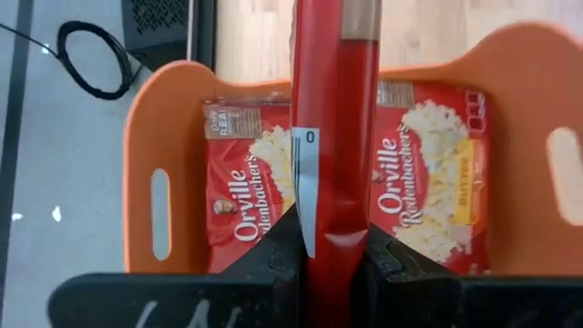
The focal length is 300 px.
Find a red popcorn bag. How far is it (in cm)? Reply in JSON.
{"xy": [339, 23], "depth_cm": 6.2}
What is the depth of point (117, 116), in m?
1.17
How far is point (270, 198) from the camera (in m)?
0.20
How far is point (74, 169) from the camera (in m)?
1.16
